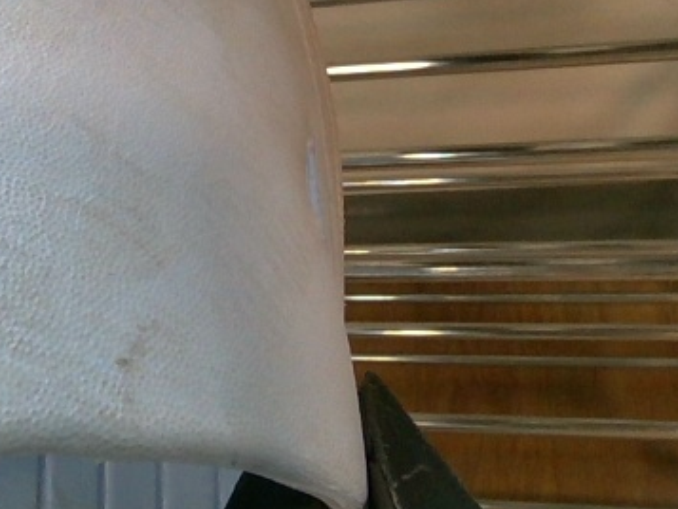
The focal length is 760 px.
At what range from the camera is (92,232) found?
0.063 m

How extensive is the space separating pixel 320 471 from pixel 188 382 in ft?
0.059

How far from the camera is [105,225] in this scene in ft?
0.210

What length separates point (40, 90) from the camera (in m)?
0.066

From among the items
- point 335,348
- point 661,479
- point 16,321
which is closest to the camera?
point 16,321

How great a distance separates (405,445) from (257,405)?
20 millimetres

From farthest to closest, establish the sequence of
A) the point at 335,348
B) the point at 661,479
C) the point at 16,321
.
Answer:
the point at 661,479, the point at 335,348, the point at 16,321

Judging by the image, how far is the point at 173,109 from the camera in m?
0.073

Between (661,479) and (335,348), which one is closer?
(335,348)

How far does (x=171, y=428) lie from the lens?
6.2 centimetres

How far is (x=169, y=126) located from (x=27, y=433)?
3.1cm

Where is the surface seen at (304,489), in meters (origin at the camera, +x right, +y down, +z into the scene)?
(-0.003, 0.022, 0.071)

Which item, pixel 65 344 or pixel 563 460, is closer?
pixel 65 344

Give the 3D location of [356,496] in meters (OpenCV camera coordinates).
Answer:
(0.002, 0.024, 0.075)

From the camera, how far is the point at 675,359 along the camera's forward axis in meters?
0.627

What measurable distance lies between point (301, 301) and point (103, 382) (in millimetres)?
25

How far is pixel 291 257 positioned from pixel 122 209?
2.0 cm

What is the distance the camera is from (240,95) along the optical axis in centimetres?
8.1

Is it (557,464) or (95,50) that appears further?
(557,464)

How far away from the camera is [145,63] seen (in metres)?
0.074

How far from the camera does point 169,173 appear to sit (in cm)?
6.9

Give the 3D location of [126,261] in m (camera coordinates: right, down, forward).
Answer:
(-0.018, 0.001, 0.064)
